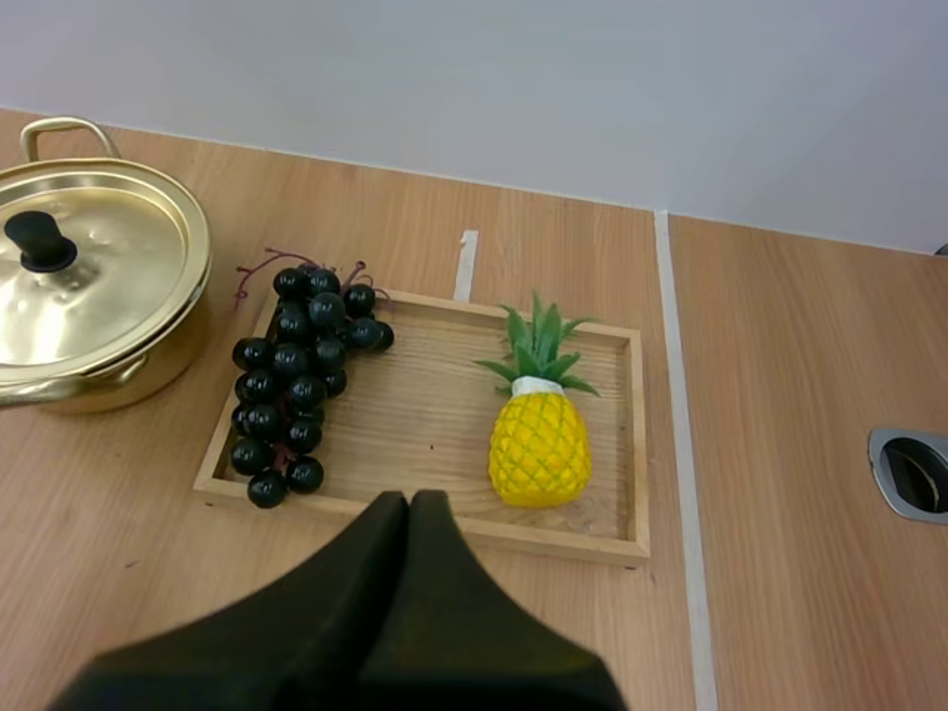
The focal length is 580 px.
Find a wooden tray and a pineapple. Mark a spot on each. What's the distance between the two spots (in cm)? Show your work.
Wooden tray: pixel (409, 425), depth: about 37.0 cm
Pineapple: pixel (541, 465), depth: about 30.7 cm
Gap across the image: about 7.9 cm
Depth gap = 37.0 - 30.7 = 6.3 cm
Straight-line distance = sqrt(gap across the image^2 + depth gap^2) = sqrt(7.9^2 + 6.3^2) = 10.1 cm
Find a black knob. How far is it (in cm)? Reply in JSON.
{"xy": [48, 251], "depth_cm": 31.4}
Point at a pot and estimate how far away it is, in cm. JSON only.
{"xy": [107, 251], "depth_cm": 33.5}
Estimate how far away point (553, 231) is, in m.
0.49
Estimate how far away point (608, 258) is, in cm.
47.6
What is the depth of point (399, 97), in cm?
44.2
